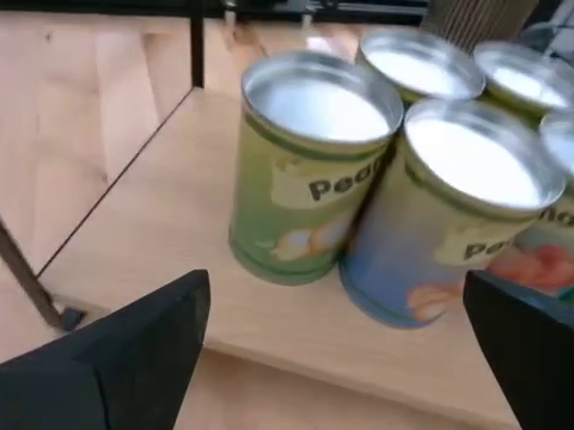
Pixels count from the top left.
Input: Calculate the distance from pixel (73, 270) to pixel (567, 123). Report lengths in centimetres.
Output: 25.9 cm
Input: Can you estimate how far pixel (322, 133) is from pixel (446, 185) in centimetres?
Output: 4.9 cm
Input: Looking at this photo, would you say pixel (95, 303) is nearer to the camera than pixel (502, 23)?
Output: yes
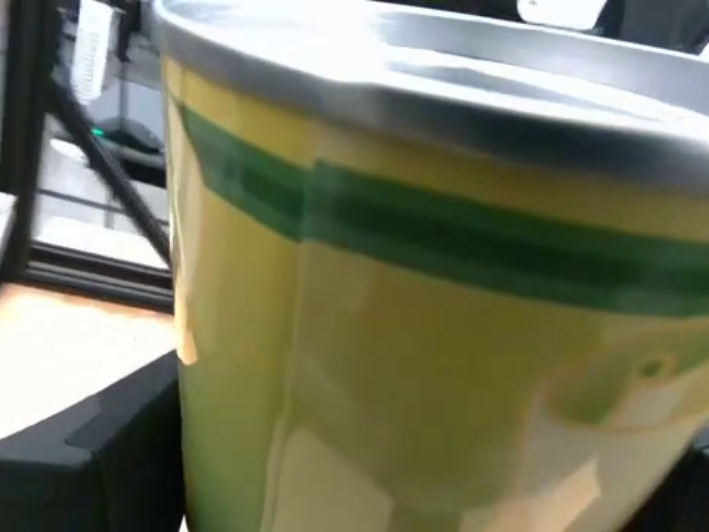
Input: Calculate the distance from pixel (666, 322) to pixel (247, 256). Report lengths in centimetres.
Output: 4.9 cm
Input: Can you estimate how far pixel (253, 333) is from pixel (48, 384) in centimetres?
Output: 45.3 cm
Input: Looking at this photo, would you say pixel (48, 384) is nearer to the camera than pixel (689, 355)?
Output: no
